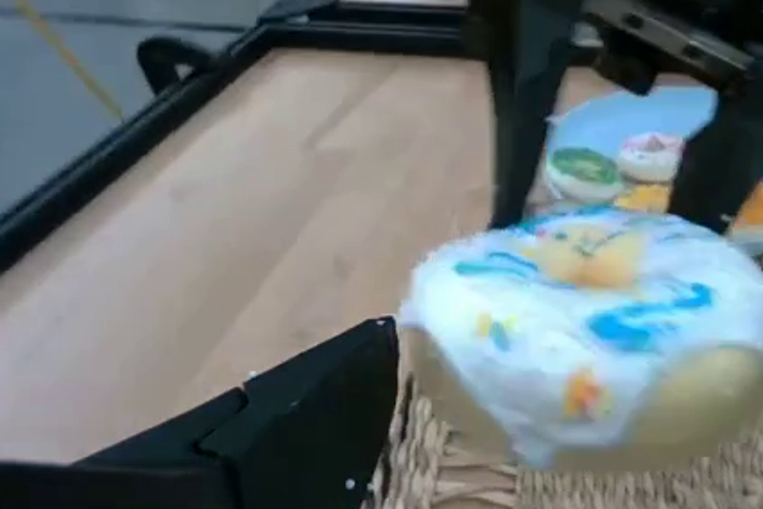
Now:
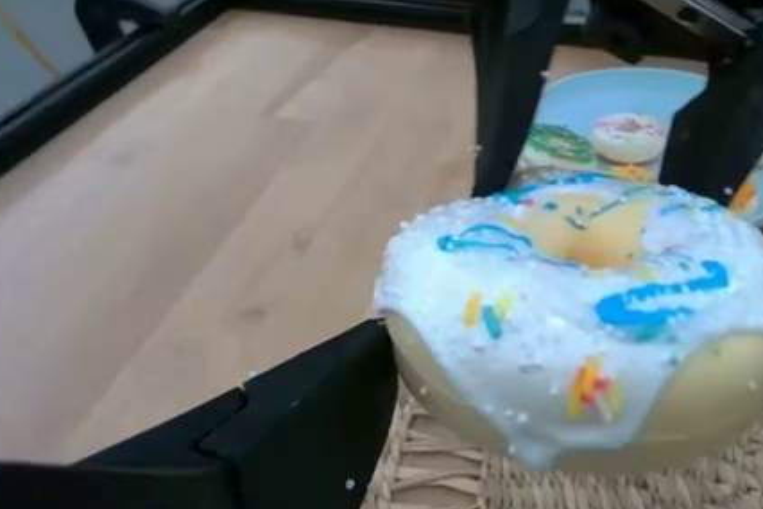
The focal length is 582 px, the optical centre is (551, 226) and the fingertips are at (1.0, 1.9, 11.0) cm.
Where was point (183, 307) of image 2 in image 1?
[237, 329]
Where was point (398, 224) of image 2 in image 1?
[425, 253]
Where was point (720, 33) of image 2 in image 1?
[722, 67]
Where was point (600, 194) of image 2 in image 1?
[606, 225]
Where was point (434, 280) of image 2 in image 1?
[451, 300]
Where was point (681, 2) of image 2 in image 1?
[683, 41]
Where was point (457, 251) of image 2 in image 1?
[472, 276]
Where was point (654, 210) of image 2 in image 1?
[652, 239]
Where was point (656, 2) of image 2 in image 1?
[659, 42]
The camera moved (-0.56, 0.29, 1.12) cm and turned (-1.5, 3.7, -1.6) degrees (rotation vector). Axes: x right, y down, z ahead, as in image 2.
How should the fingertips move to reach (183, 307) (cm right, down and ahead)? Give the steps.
In image 1: (237, 329)
Lens distortion: small
With the camera's turn undone = (237, 329) rotated by (1.5, -3.7, 1.6) degrees = (185, 307)
Disparity in x = 185 − 183 = 2 px, too small to triangulate
Depth ≈ 28.0 cm
Right of the camera ≈ -17.9 cm
Down from the camera ≈ 3.9 cm
Offset = (right, down, depth) − fingertips = (-17.9, 3.9, 28.0) − (1.0, 1.9, 11.0) = (-18.9, 2.0, 17.0) cm
If I closed now, would that point be between the fingertips? no
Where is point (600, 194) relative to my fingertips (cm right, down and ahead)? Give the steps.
In image 1: (606, 225)
Lens distortion: small
With the camera's turn undone = (606, 225) rotated by (1.5, -3.7, 1.6) degrees = (568, 211)
Disparity in x = 568 − 600 = -32 px
Pixels from centre = 568 − 551 = 17 px
Depth = (focal length × move right − pixels from centre × move ahead) / disparity = (582 × (-0.56) − 17 × 1.12) / (-32) = (-325.92 − 19.04) / (-32) = -344.96 / (-32) = 10.8 cm
Right of the camera = (x − centre x) × depth / focal length = (600 − 551) × 10.8 / 582 = 0.9 cm
Down from the camera = (y − centre y) × depth / focal length = (194 − 226) × 10.8 / 582 = -0.6 cm
Offset = (right, down, depth) − fingertips = (0.9, -0.6, 10.8) − (1.0, 1.9, 11.0) = (-0.1, -2.5, -0.2) cm
If I closed now, would that point be between the fingertips? no
